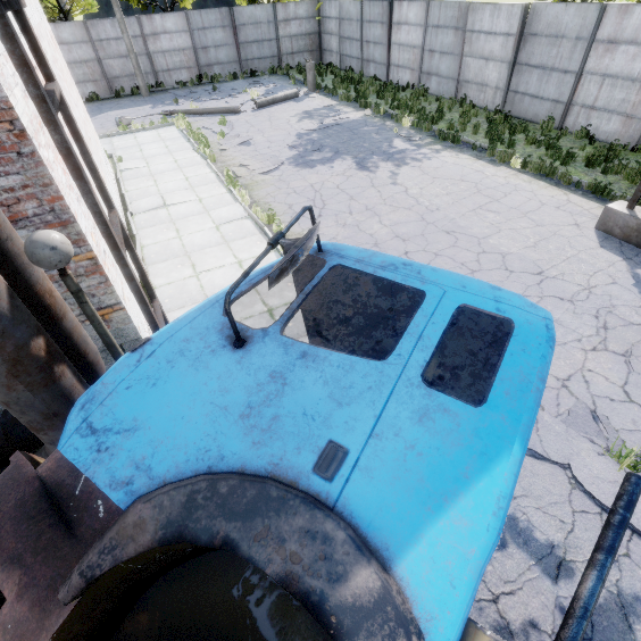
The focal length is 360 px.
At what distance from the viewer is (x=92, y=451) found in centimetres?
198

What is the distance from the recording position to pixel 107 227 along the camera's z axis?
2.59 meters

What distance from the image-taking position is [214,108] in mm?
18472

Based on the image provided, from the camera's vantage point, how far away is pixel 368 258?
2664 millimetres

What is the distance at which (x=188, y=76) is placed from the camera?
80.0 feet

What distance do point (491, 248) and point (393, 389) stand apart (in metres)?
7.78

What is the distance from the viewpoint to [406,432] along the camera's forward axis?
1794 mm

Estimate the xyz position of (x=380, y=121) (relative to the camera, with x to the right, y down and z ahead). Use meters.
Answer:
(2.68, -8.95, 16.34)

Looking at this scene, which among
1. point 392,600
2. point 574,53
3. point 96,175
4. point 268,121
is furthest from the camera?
point 268,121

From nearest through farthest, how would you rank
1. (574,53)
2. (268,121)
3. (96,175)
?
(96,175) < (574,53) < (268,121)

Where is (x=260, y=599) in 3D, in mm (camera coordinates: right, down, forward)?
(-303, 1420, 1846)

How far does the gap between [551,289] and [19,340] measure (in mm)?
8364

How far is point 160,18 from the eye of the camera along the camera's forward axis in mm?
22105

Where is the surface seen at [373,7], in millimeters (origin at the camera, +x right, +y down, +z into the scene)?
(2995, -17730, 20649)

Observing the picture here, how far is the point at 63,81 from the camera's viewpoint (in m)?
8.43

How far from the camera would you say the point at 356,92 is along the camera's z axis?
1861 centimetres

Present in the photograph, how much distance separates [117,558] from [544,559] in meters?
4.46

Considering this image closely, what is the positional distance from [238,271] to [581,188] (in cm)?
1006

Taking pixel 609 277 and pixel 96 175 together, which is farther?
pixel 609 277

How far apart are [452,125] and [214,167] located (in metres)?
9.60

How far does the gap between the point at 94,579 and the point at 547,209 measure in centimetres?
1151

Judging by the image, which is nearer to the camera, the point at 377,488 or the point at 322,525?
the point at 322,525
